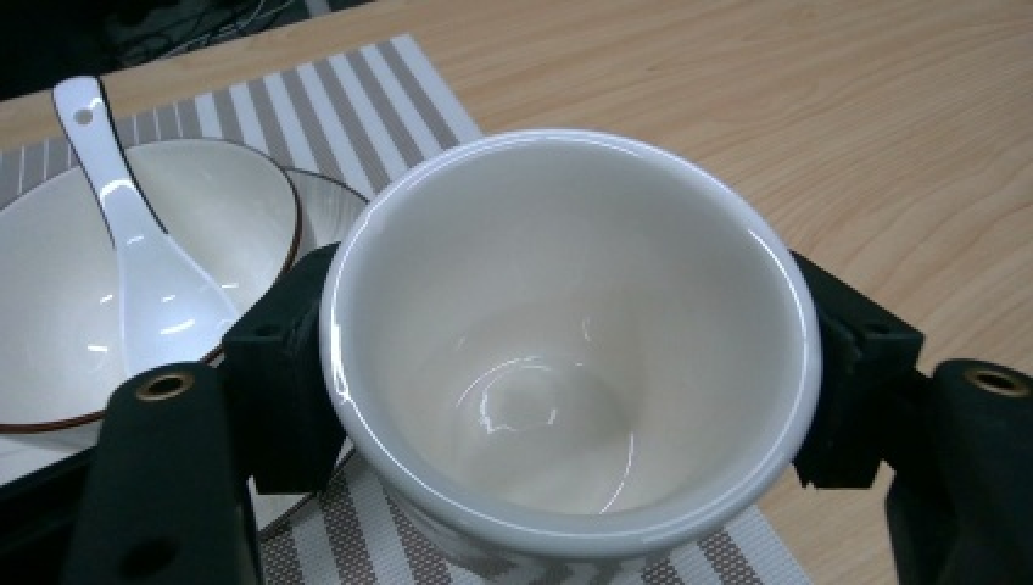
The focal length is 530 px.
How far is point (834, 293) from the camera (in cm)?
8.5
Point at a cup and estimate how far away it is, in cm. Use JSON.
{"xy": [568, 354], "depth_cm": 12.2}
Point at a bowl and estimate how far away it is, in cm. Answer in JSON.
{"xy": [49, 281], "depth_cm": 18.5}
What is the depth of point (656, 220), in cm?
9.7
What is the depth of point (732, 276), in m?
0.090
